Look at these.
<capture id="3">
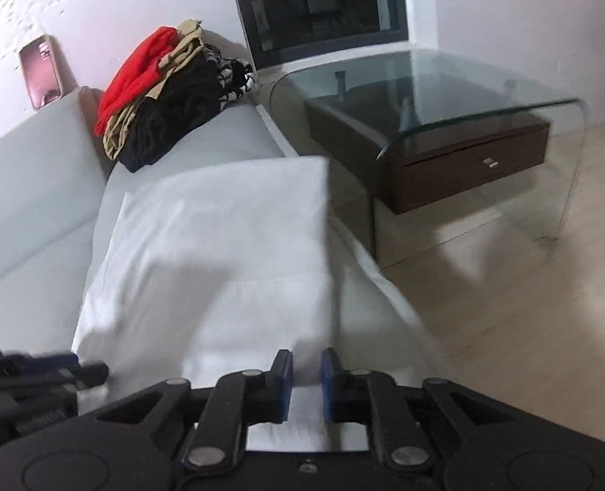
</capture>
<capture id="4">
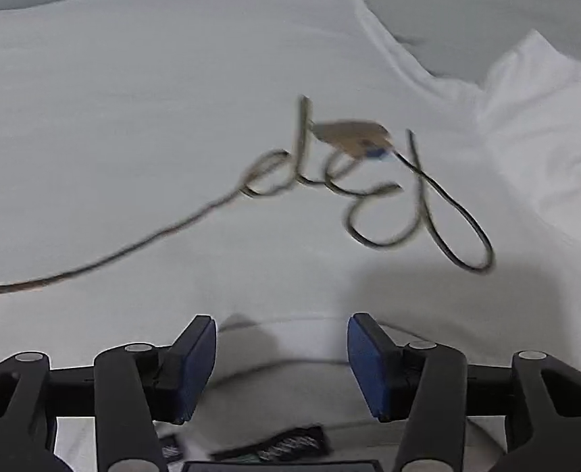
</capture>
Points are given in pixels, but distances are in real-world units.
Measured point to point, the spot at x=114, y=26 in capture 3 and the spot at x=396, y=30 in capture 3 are 70.7 centimetres apart.
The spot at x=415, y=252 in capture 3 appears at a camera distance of 75.4 centimetres.
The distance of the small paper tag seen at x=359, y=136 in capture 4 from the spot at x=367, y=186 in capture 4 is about 5.4 centimetres.
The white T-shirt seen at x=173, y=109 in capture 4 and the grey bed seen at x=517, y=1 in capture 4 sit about 31.4 centimetres from each other.
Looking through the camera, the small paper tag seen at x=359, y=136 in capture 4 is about 30.2 centimetres away.
